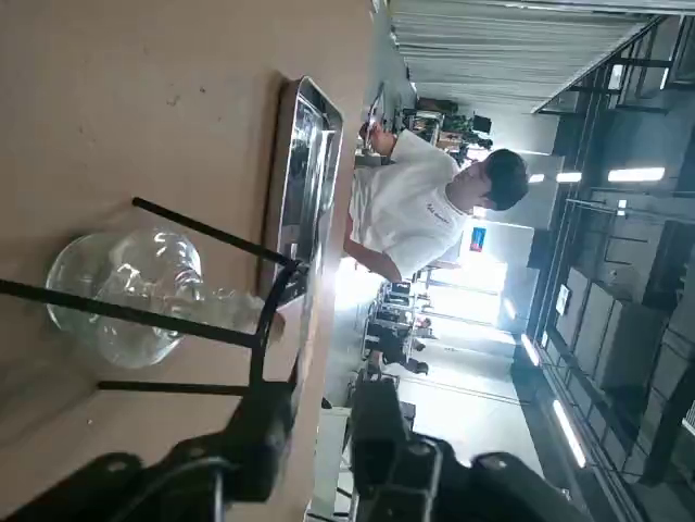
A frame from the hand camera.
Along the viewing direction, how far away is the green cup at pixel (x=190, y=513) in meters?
Green cup not visible
Point to a tripod.
(x=131, y=315)
How far is pixel (x=386, y=49) away from pixel (x=446, y=32) in meters?
0.67 m
